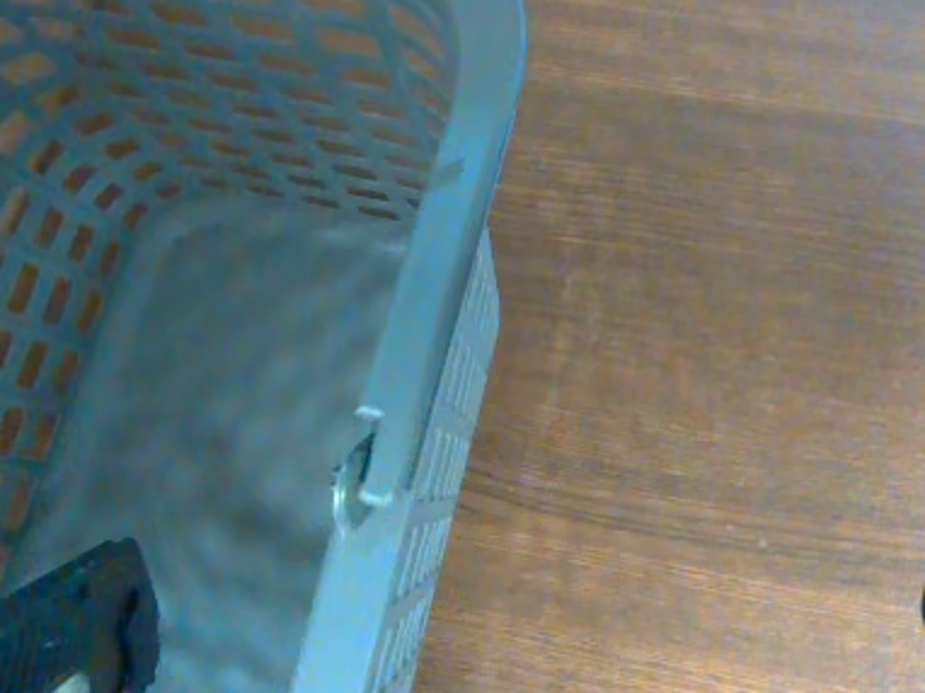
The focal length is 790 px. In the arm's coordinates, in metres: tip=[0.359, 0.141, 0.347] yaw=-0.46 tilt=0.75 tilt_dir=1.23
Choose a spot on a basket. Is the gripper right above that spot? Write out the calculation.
Basket: pixel (146, 76)
Where the gripper would land: (615, 539)
Gap right in the picture ≈ -0.201 m
Gap up in the picture ≈ 0.199 m
Picture right, in the arm's axes = (cos(yaw), sin(yaw)) = (cos(-0.46), sin(-0.46)) = (0.896, -0.444)
Picture up, in the arm's axes = (-sin(yaw), cos(yaw)) = (0.444, 0.896)
Move = gap right * picture right + gap up * picture up = -0.201 * (0.896, -0.444) + 0.199 * (0.444, 0.896) = (-0.092, 0.268) m
Goal = tip + move = (0.359, 0.141) + (-0.092, 0.268) = (0.267, 0.409) m
Distance to move = sqrt((-0.092)^2 + 0.268^2) = 0.283 m
Lined up (within 0.02 m)? 0.283 >= 0.02, so no
